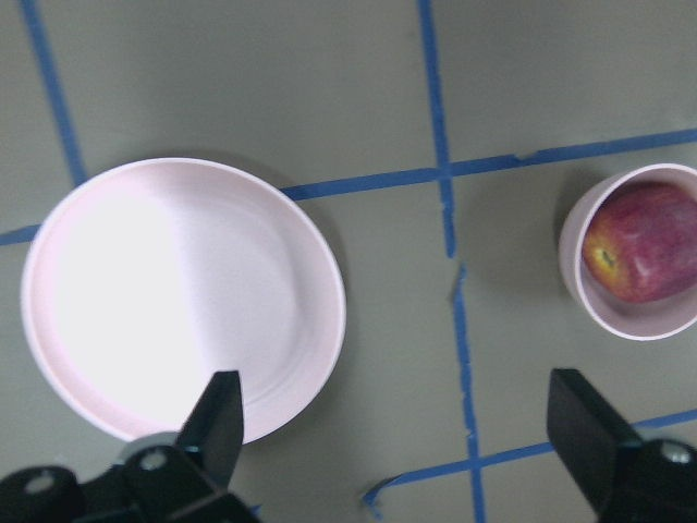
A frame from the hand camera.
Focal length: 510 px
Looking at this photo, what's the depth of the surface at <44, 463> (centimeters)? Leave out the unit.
35.6

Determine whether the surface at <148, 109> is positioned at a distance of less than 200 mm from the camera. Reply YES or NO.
NO

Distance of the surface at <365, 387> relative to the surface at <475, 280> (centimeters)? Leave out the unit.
11.4

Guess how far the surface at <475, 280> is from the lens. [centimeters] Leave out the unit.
37.8

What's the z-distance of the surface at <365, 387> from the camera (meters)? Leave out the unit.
0.382

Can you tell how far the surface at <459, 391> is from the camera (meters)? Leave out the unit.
0.396

